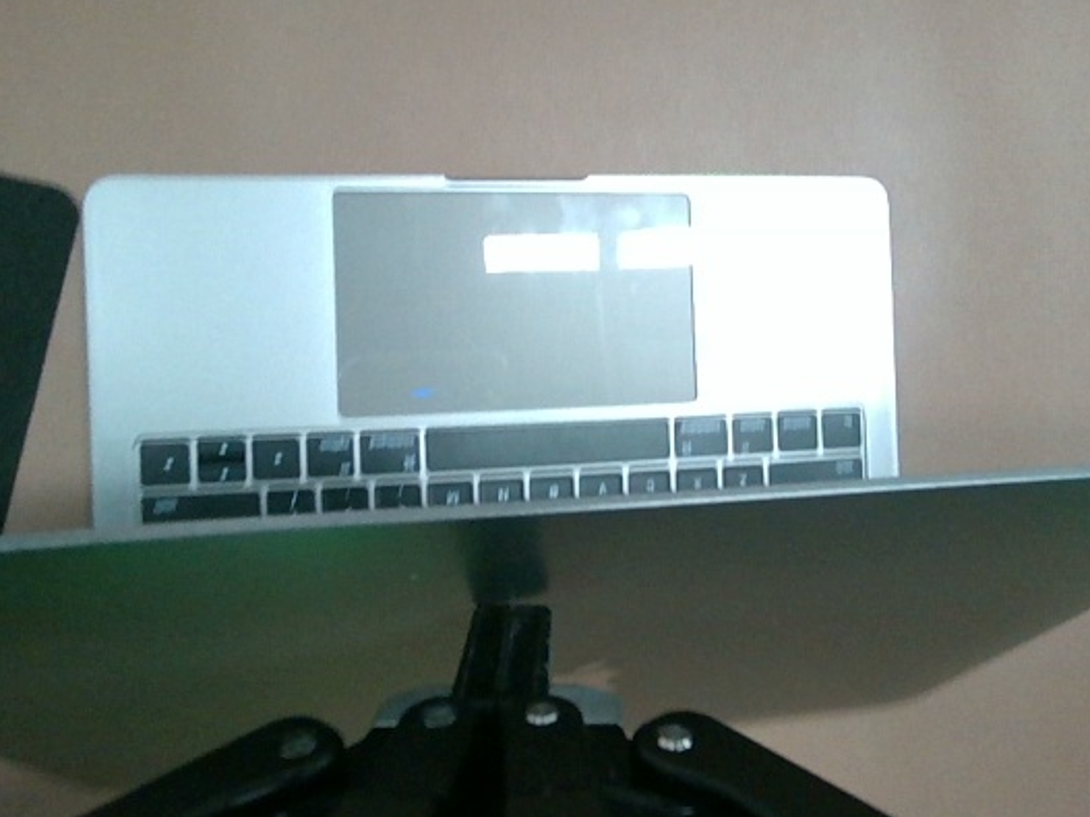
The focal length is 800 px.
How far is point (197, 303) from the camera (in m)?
0.286
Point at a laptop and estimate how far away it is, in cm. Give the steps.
Pixel: (342, 344)
Opposite edges: (89, 352), (891, 327)
Size in pixels = √((891 − 89)² + (352 − 327)²) = 802 px
Real size ≈ 30.5 cm
Depth = focal length × real size ÷ size in pixels = 800 × 30.5 ÷ 802 = 30.4 cm
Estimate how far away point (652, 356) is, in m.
0.312
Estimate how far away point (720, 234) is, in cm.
31.8
